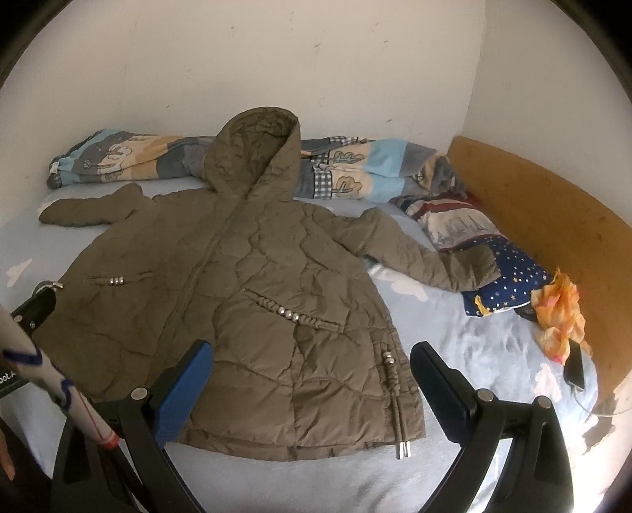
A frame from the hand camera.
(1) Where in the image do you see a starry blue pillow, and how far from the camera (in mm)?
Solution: [505, 278], 447 millimetres
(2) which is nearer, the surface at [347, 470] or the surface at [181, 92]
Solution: The surface at [347, 470]
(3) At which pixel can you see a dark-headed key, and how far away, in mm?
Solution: Not in view
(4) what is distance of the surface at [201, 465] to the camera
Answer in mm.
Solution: 152 millimetres
